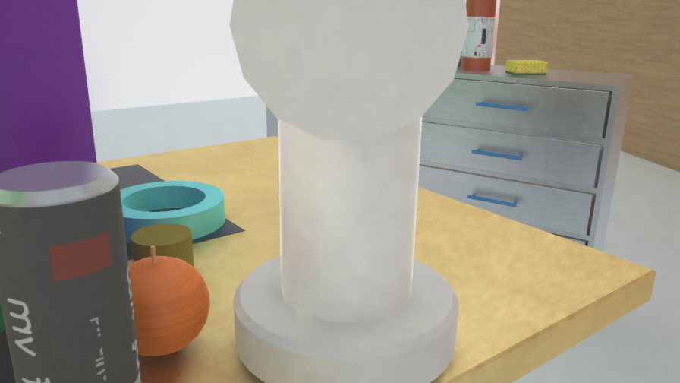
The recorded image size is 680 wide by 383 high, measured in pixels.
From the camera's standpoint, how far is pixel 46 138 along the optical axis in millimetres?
339

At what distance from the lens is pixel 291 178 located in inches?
12.36

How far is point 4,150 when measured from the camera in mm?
330

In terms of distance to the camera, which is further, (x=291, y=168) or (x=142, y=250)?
(x=142, y=250)

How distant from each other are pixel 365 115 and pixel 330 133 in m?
0.018

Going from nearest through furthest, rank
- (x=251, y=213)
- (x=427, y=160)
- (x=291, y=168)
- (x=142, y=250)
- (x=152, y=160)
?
(x=291, y=168) → (x=142, y=250) → (x=251, y=213) → (x=152, y=160) → (x=427, y=160)

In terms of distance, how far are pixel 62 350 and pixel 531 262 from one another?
368 mm

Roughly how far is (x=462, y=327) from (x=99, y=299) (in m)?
0.236

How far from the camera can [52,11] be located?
1.056ft

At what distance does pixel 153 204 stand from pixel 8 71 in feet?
0.914

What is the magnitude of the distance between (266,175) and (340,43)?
1.525 ft

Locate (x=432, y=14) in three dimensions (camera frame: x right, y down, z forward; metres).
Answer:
(0.041, -0.078, 0.255)

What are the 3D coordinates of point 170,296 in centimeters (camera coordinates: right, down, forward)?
(-9.6, 6.0, 32.8)

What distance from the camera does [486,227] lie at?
559 mm

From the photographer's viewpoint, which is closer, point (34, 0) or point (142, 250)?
point (34, 0)

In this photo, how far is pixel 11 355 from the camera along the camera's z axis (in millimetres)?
252

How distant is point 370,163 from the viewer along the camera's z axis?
297 mm

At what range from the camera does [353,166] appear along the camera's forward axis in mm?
296

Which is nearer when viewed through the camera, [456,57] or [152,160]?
[456,57]

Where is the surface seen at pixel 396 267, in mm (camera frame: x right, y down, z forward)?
(32, 42, 326)

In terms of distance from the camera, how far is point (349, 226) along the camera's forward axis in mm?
306

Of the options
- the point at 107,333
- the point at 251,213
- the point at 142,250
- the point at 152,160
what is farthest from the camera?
the point at 152,160

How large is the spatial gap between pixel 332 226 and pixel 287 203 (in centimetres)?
3.2
